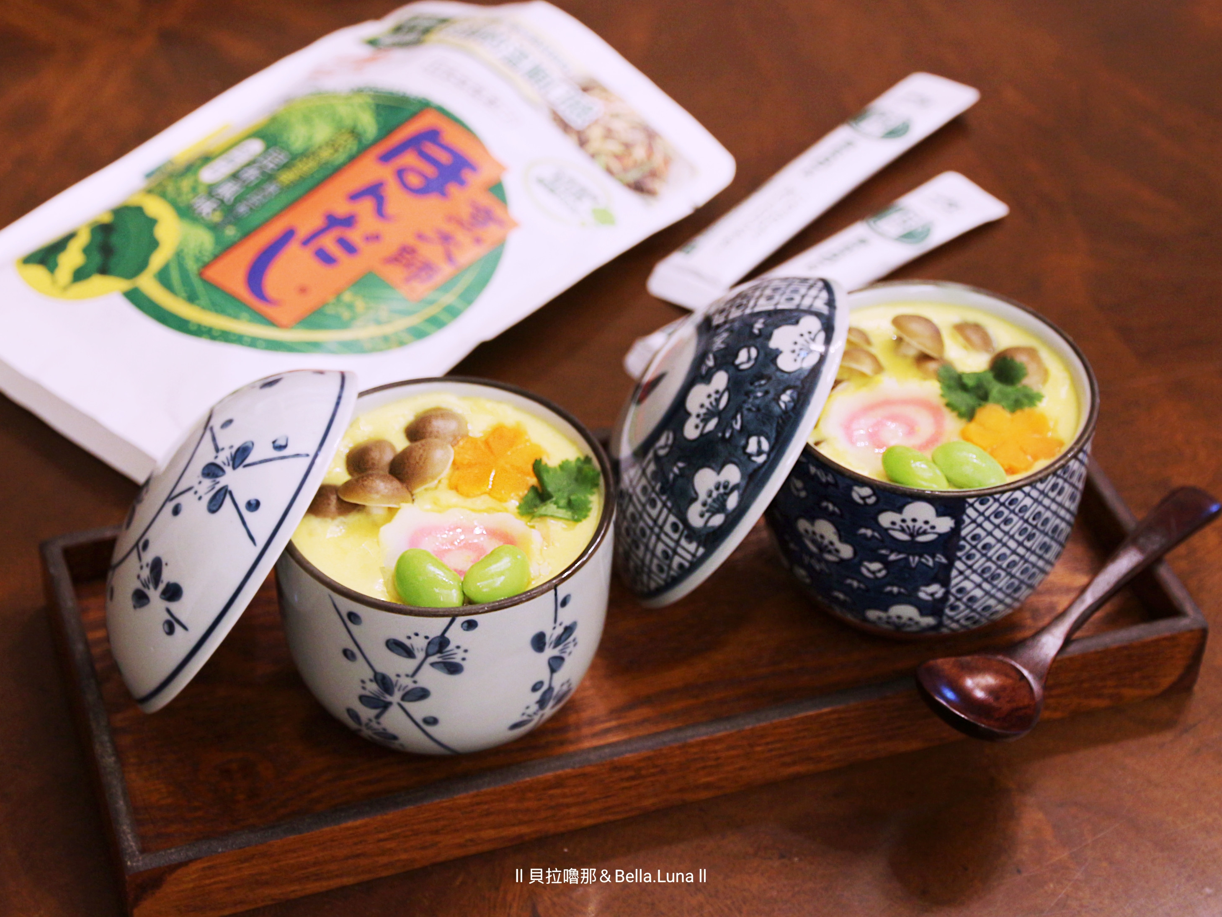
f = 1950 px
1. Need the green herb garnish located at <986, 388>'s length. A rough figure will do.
Approx. 1 inch
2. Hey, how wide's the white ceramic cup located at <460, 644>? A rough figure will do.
Approx. 3 inches
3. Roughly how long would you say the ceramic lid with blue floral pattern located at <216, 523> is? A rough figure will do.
Approx. 3 inches
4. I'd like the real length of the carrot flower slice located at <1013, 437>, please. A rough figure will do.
Approx. 1 inch
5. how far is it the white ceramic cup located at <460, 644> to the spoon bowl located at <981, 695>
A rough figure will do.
Approx. 5 inches
